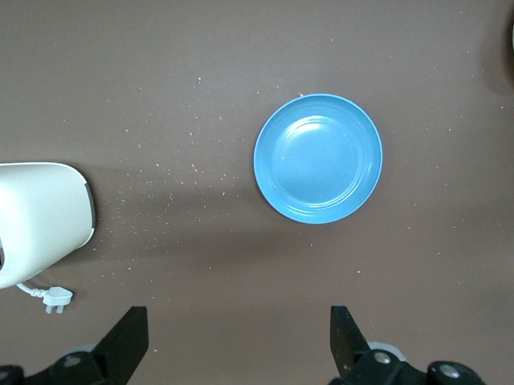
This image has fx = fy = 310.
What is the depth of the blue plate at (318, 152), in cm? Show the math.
True size ≈ 19.8 cm
Edge pixels: (318, 94), (318, 223)
Size in pixels = 223 - 94 = 129 px
Distance from the camera = focal length × true size / size in pixels = 310 × 19.8 / 129 = 47.6 cm
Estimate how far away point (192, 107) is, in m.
0.469
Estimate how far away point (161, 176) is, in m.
0.485
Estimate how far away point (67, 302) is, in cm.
49.6
